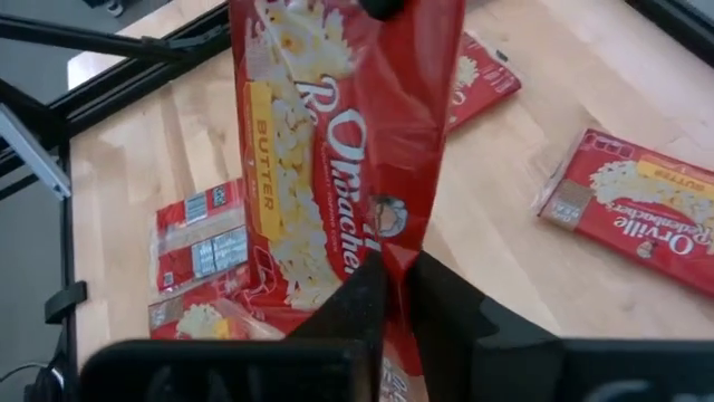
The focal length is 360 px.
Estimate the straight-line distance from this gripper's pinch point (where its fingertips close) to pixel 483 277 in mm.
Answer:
238

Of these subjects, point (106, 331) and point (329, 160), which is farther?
point (106, 331)

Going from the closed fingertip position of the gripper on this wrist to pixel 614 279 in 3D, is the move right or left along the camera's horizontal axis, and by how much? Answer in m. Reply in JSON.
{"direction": "right", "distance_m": 0.199}

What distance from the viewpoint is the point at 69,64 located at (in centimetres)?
61.8

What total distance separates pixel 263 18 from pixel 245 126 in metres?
0.04

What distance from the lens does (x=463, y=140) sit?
0.38 m

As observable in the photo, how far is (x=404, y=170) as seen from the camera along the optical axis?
90 millimetres

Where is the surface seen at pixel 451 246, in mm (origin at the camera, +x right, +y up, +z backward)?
(87, -40, -337)

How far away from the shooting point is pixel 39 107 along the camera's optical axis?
503mm

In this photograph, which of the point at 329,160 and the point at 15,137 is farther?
the point at 15,137

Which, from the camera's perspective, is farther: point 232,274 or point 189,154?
point 189,154

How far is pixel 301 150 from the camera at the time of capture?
11.2 centimetres

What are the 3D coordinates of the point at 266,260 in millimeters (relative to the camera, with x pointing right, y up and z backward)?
(-35, -22, -136)

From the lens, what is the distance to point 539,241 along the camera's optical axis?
318mm

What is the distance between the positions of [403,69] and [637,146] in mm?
330

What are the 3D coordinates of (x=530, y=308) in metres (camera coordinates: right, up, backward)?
(0.145, -0.088, -0.300)

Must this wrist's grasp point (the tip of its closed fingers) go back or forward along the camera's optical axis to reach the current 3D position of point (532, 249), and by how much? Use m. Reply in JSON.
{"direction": "forward", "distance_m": 0.208}

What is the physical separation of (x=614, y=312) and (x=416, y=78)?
299mm

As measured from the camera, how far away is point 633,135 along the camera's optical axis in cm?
33.1

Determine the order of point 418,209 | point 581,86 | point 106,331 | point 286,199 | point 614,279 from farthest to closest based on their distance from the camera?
point 106,331 → point 581,86 → point 614,279 → point 286,199 → point 418,209

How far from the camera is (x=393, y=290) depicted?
0.10 m

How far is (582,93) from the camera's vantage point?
360mm

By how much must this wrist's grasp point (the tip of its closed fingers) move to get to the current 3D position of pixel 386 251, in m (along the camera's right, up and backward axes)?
(-0.003, 0.006, 0.013)

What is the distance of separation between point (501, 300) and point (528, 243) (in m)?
0.06

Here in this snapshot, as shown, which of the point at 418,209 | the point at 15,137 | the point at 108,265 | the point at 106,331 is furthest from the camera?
the point at 15,137

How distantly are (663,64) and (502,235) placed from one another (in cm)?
23.6

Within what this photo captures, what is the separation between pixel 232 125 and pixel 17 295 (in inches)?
13.56
